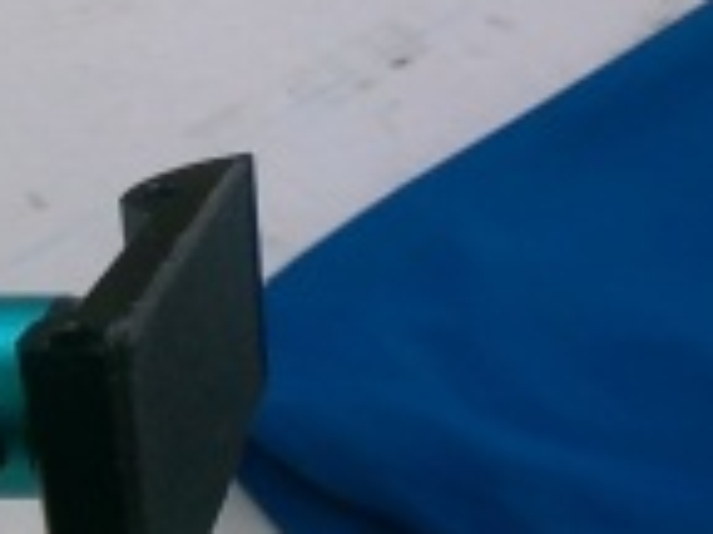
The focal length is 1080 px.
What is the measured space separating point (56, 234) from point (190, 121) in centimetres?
4.4

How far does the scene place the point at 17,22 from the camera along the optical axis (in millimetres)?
280

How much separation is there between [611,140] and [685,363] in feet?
0.199

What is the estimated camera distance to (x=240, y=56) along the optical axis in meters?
0.275

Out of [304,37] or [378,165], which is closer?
[378,165]

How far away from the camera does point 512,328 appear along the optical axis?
0.218 meters

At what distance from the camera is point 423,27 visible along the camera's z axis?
284 millimetres

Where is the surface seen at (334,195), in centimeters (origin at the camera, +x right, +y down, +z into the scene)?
(-0.4, -1.7, 24.6)

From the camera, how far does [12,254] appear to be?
0.233m

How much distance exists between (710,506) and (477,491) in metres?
0.043

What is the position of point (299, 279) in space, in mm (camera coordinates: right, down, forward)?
(-11, 2, 226)

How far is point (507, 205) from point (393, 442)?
6.6 centimetres

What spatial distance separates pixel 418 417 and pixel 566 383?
0.031 m

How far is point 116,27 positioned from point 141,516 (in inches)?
8.66

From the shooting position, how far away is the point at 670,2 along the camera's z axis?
0.296 m

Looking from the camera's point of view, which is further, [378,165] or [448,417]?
[378,165]

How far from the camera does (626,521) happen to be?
0.620 ft

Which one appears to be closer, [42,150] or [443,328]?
[443,328]

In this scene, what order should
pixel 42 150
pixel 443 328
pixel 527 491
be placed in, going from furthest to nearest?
pixel 42 150 → pixel 443 328 → pixel 527 491

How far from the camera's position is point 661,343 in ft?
0.714

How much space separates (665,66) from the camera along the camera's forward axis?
270 mm

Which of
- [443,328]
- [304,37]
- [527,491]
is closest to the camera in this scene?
[527,491]

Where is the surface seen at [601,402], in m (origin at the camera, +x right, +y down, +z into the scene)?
(0.048, 0.026, 0.207)
